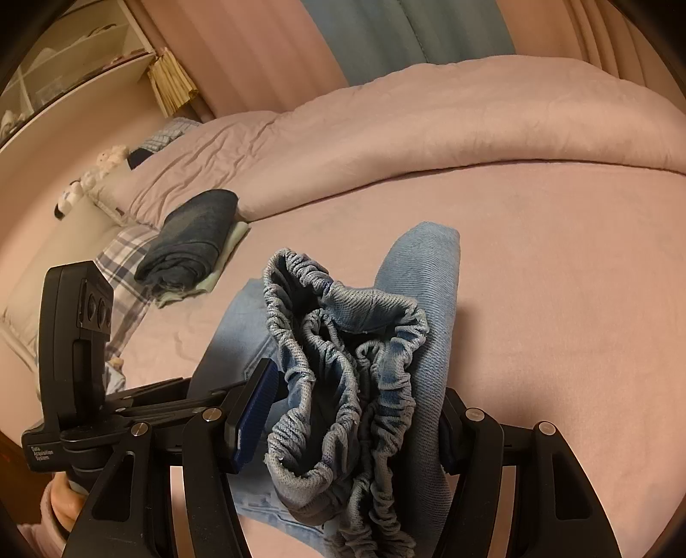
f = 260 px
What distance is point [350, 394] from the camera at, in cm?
8.8 cm.
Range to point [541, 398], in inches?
5.3 in.
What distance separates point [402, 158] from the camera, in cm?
36.9 cm.
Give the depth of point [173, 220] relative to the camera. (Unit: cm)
47.9 cm.
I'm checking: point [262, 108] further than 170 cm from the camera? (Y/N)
N.
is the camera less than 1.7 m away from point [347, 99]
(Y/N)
Y.
